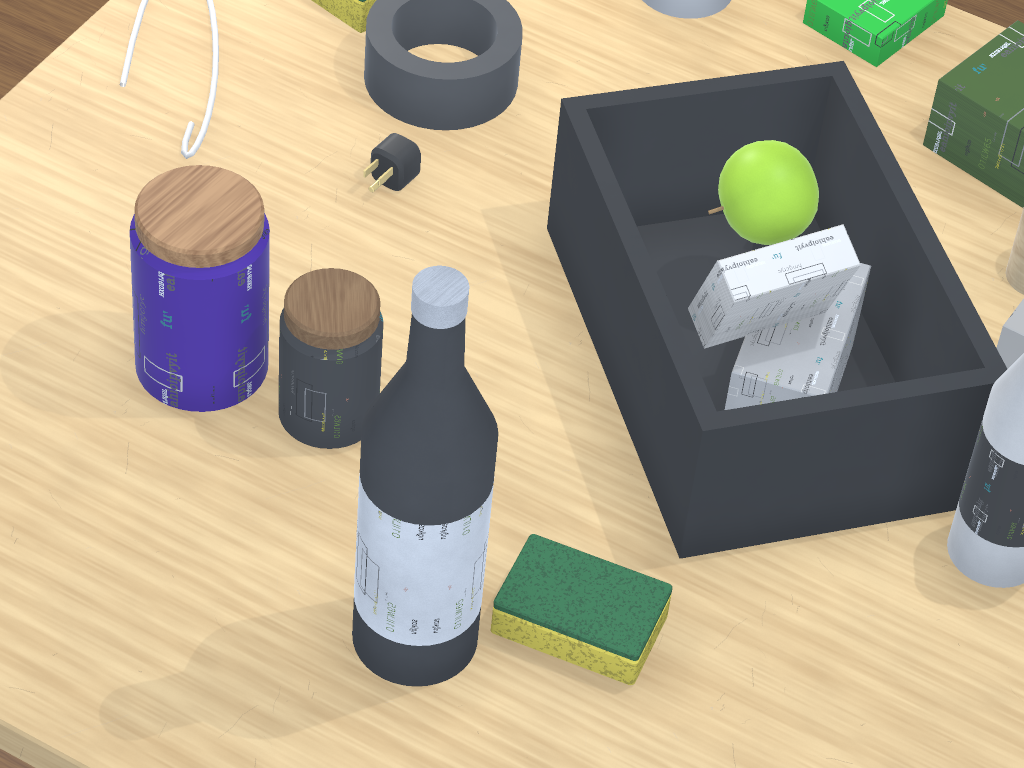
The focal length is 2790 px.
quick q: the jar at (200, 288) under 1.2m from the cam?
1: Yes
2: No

2

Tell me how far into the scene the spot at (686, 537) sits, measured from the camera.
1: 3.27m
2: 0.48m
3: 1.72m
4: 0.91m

3

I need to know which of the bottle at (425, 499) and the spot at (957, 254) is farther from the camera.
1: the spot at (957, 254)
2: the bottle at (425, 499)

1

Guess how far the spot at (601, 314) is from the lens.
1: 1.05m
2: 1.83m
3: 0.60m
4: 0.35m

2

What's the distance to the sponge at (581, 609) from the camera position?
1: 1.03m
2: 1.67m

2

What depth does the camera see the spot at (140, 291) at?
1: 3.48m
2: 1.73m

2

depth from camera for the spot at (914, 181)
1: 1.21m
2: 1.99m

2

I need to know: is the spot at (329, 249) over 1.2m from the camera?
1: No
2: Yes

2

